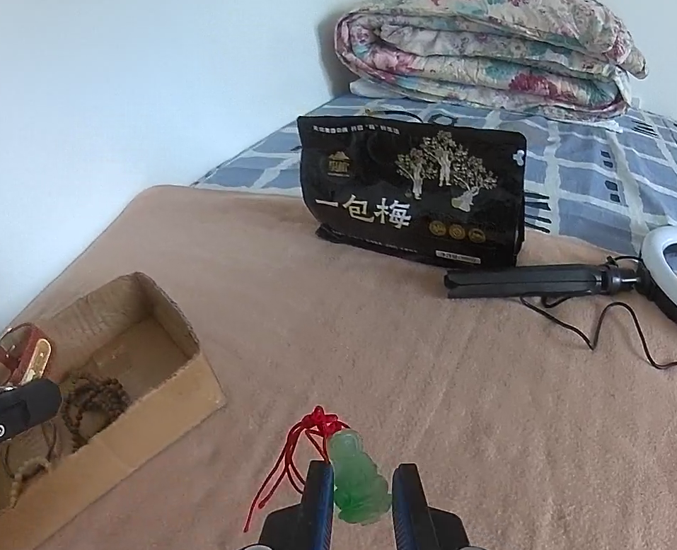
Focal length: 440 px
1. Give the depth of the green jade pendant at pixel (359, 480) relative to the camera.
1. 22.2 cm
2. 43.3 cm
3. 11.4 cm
3
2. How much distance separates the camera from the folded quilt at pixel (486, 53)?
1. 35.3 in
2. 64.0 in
1
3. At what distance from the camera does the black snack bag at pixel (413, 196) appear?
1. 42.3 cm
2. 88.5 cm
1
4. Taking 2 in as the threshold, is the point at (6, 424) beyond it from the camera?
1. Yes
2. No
1
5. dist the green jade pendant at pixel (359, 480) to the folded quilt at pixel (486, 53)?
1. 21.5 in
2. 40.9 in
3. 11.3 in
2
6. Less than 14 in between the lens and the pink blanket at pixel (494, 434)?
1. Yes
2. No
1
